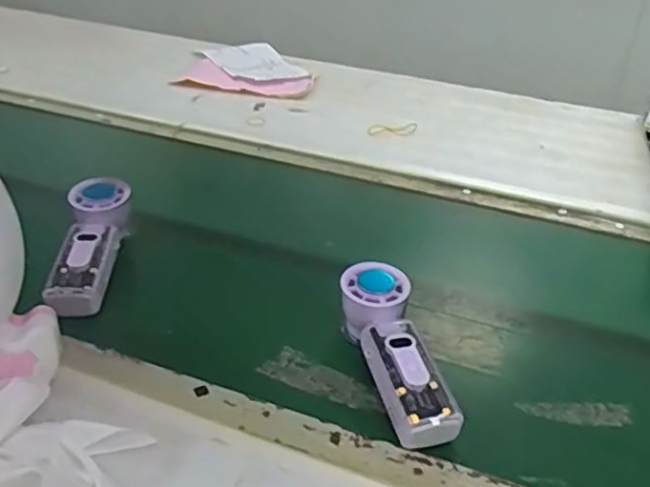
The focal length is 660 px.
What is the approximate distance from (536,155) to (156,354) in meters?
0.59

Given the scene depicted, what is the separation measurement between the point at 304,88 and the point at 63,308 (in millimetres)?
699

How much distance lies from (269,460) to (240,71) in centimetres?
90.2

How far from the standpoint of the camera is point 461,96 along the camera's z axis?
1144 millimetres

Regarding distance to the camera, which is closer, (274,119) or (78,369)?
(78,369)

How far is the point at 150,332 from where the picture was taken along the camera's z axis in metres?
0.64

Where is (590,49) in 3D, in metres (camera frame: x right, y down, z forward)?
(0.824, -0.605, 2.023)

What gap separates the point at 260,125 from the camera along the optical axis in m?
1.00

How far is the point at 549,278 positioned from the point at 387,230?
213 mm

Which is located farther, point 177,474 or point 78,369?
point 78,369

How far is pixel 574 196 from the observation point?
0.83 metres

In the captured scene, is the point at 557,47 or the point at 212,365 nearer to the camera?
the point at 212,365

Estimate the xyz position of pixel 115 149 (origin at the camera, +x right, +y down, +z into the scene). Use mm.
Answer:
(-296, -133, 937)

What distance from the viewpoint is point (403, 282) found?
0.57 meters

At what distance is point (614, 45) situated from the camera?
78.48 inches

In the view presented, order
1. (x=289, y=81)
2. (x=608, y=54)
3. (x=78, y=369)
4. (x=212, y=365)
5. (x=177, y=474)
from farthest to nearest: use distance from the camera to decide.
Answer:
(x=608, y=54), (x=289, y=81), (x=212, y=365), (x=78, y=369), (x=177, y=474)

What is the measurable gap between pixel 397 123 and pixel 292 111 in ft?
0.57

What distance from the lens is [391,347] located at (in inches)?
20.40

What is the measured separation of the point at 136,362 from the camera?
1.789 feet

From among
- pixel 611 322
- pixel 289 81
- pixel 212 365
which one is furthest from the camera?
pixel 289 81

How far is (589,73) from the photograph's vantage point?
2.04 m

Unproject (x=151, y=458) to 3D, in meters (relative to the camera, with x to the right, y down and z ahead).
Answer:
(-0.117, 0.146, 0.451)

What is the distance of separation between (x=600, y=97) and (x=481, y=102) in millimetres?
1128
